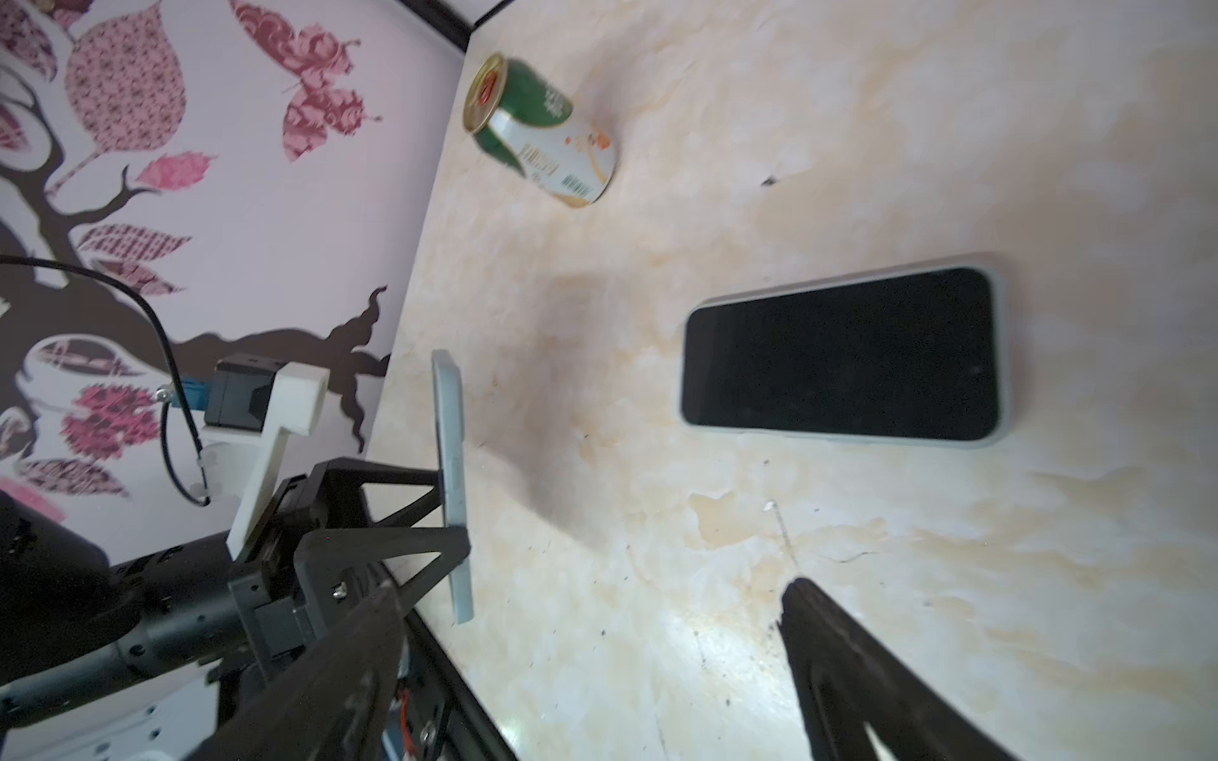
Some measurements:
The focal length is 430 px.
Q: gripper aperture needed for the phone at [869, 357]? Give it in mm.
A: About 75 millimeters.
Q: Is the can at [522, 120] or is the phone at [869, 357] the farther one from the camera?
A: The can.
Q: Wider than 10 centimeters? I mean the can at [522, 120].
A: No.
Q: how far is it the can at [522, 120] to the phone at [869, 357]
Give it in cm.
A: About 25.7 centimeters.
